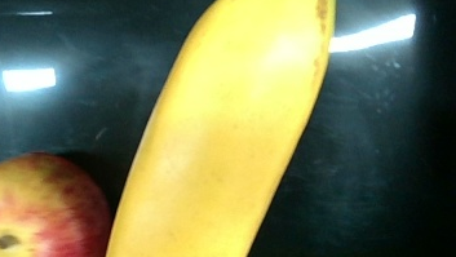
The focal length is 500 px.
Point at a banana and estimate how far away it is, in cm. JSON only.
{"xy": [215, 190], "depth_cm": 11.2}
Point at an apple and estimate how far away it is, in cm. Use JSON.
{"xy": [17, 238], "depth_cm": 19.9}
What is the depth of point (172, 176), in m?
0.112
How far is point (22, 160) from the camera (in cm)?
21.7
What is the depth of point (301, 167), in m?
0.254
